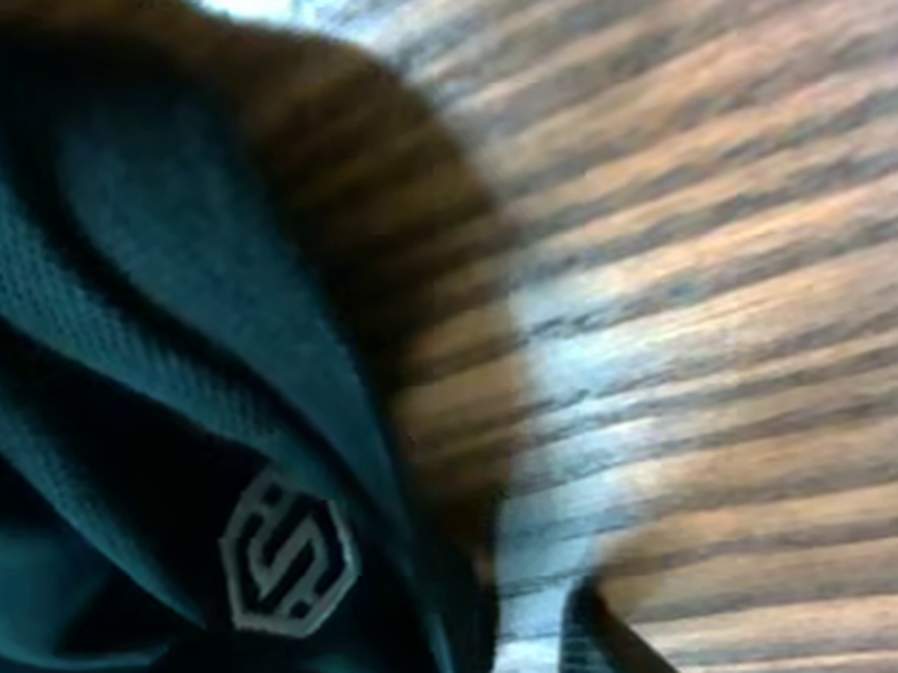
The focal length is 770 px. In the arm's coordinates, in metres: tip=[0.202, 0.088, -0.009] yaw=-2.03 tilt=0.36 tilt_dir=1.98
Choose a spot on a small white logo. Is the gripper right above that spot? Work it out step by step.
Small white logo: pixel (287, 548)
Going straight down, the gripper lands at: (425, 637)
Error right in the picture: about -0.014 m
Error up in the picture: about 0.019 m
Picture right, in the arm's axes = (cos(yaw), sin(yaw)) = (cos(-2.03), sin(-2.03)) = (-0.443, -0.896)
Picture up, in the arm's axes = (-sin(yaw), cos(yaw)) = (0.896, -0.443)
Move = error right * picture right + error up * picture up = -0.014 * (-0.443, -0.896) + 0.019 * (0.896, -0.443) = (0.023, 0.004) m
New position = tip + move = (0.202, 0.088) + (0.023, 0.004) = (0.225, 0.092) m
Length of the move = sqrt(0.023^2 + 0.004^2) = 0.023 m
Lined up (within 0.02 m)? 0.023 >= 0.02, so no
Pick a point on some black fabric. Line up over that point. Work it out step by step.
Black fabric: pixel (10, 344)
Going straight down, the gripper lands at: (425, 637)
Error right in the picture: about -0.041 m
Error up in the picture: about 0.041 m
Picture right, in the arm's axes = (cos(yaw), sin(yaw)) = (cos(-2.03), sin(-2.03)) = (-0.443, -0.896)
Picture up, in the arm's axes = (-sin(yaw), cos(yaw)) = (0.896, -0.443)
Move = error right * picture right + error up * picture up = -0.041 * (-0.443, -0.896) + 0.041 * (0.896, -0.443) = (0.055, 0.019) m
New position = tip + move = (0.202, 0.088) + (0.055, 0.019) = (0.257, 0.107) m
Length of the move = sqrt(0.055^2 + 0.019^2) = 0.058 m
Lined up before moving (within 0.02 m)? 0.058 >= 0.02, so no
